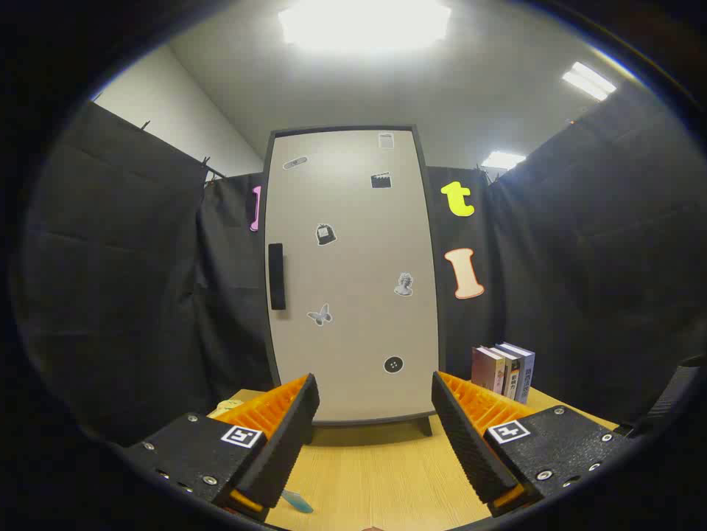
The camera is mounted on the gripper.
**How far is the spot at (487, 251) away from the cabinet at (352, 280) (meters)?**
0.998 m

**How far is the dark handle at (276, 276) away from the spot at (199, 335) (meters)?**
0.983 m

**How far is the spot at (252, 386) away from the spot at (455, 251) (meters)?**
1.320 m

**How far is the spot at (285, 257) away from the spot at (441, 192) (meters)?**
1.138 m

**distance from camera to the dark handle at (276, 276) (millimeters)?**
Around 427 mm.

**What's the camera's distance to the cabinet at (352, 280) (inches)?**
Close to 17.5 in.

